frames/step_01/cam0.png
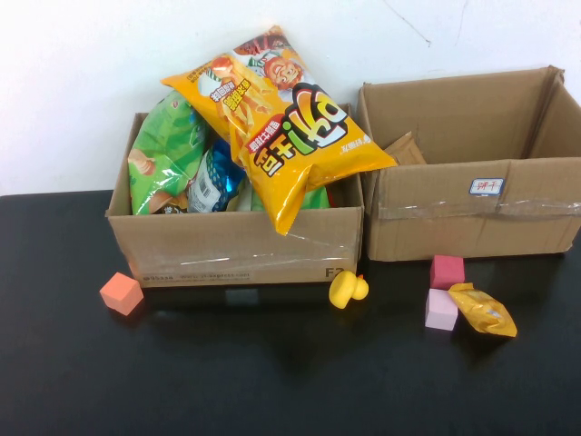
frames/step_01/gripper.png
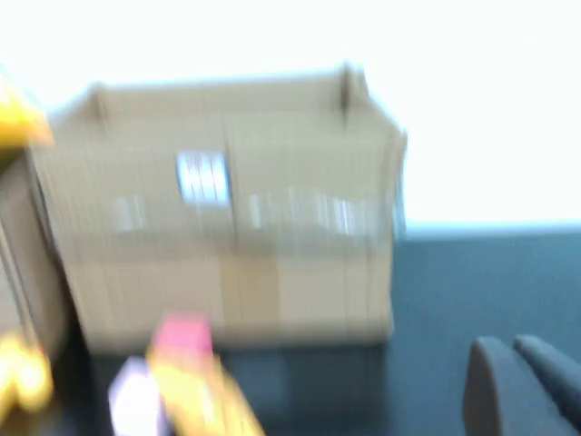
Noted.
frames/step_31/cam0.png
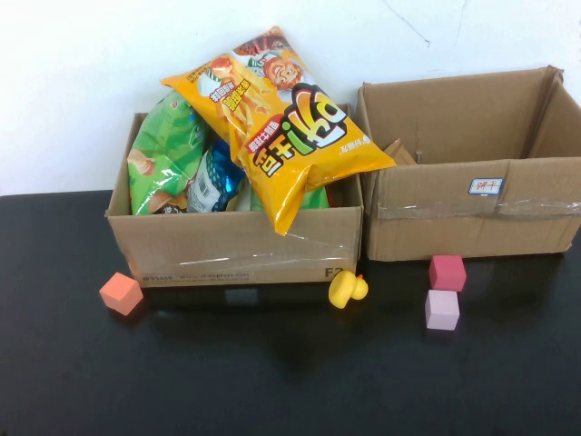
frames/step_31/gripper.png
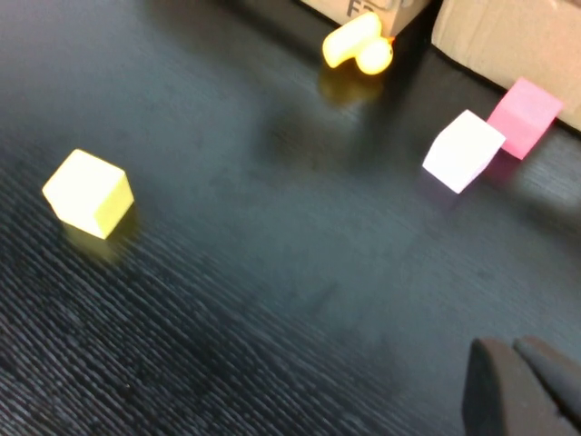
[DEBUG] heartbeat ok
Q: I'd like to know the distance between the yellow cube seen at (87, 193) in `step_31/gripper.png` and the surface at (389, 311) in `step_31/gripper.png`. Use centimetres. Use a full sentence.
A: Taking depth into account, the yellow cube seen at (87, 193) in `step_31/gripper.png` and the surface at (389, 311) in `step_31/gripper.png` are 20.1 cm apart.
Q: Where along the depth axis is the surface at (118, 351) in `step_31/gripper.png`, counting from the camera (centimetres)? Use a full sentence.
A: The distance from the camera to the surface at (118, 351) in `step_31/gripper.png` is 32.4 cm.
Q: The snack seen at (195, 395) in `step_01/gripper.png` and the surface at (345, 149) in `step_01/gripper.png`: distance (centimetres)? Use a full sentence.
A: A string stretched from the snack seen at (195, 395) in `step_01/gripper.png` to the surface at (345, 149) in `step_01/gripper.png` would measure 20.8 cm.
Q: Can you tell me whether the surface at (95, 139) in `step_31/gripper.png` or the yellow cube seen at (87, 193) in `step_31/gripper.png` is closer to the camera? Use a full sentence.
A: Looking at the surface at (95, 139) in `step_31/gripper.png` and the yellow cube seen at (87, 193) in `step_31/gripper.png`, the camera sits closer to the yellow cube seen at (87, 193) in `step_31/gripper.png`.
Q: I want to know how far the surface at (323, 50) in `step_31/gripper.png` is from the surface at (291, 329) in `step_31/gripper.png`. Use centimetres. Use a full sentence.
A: The actual distance between the surface at (323, 50) in `step_31/gripper.png` and the surface at (291, 329) in `step_31/gripper.png` is close to 24.1 cm.
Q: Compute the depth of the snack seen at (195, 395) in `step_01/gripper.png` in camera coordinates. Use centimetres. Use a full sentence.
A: The snack seen at (195, 395) in `step_01/gripper.png` has a depth from the camera of 38.5 cm.
